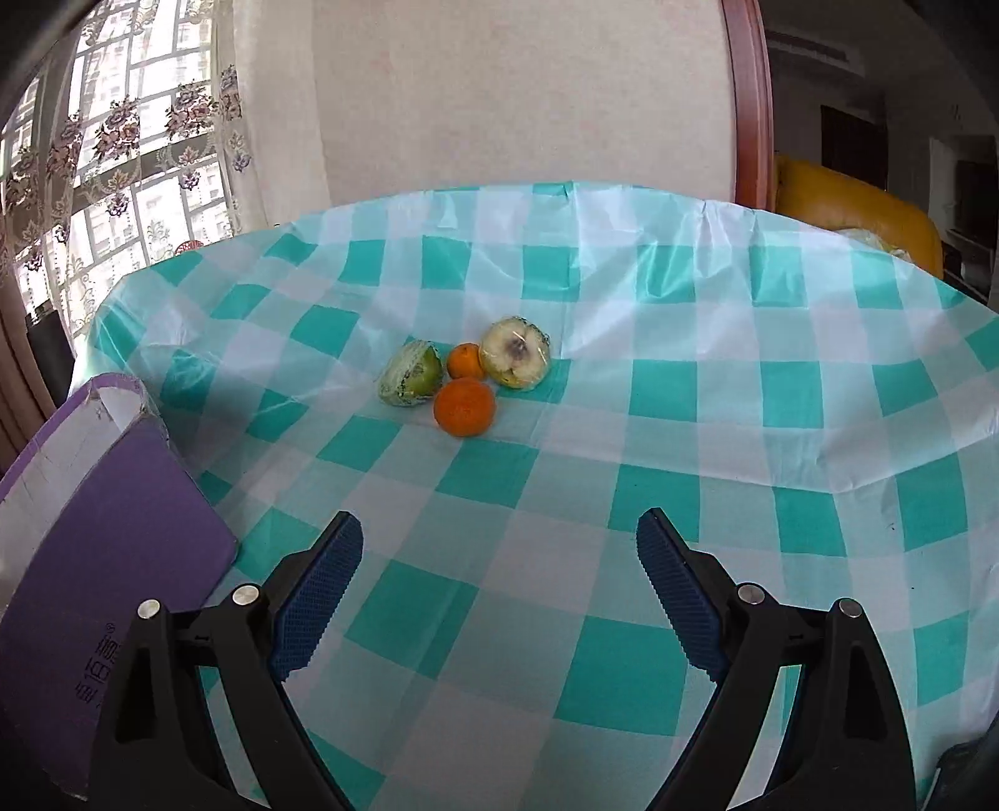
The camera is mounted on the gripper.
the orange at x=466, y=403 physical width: 4.5 centimetres
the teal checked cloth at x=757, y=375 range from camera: 26.4 centimetres
